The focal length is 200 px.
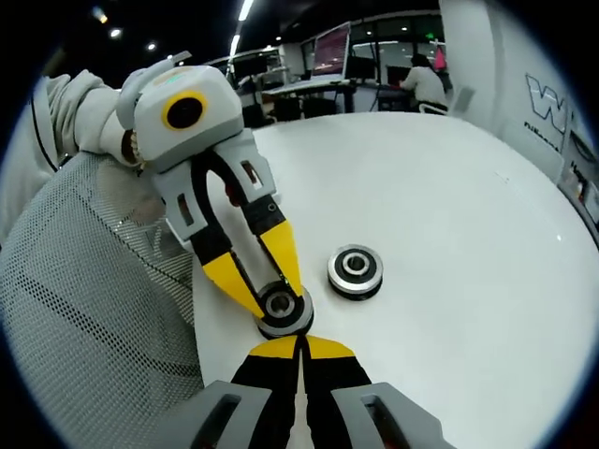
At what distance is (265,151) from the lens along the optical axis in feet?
1.186

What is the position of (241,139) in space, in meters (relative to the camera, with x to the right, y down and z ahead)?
(-0.044, -0.071, 0.126)

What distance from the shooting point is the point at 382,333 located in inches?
4.76

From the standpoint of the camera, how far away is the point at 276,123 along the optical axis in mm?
3055

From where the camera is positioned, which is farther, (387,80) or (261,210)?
(387,80)

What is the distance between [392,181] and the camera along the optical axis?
0.802 feet

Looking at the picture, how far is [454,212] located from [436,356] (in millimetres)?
177

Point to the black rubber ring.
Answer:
(301, 321)

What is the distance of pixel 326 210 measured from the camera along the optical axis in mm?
216

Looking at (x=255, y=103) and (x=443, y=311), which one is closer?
(x=443, y=311)

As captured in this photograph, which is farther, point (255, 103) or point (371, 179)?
point (255, 103)

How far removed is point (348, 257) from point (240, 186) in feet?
0.304

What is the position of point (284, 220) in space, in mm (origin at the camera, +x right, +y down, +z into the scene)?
(-11, -11, 126)

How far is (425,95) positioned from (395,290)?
6.820 feet

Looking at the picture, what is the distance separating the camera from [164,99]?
65 millimetres

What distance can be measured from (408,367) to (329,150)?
0.340 meters

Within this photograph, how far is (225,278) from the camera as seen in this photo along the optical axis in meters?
0.113

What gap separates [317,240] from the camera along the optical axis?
18.7cm
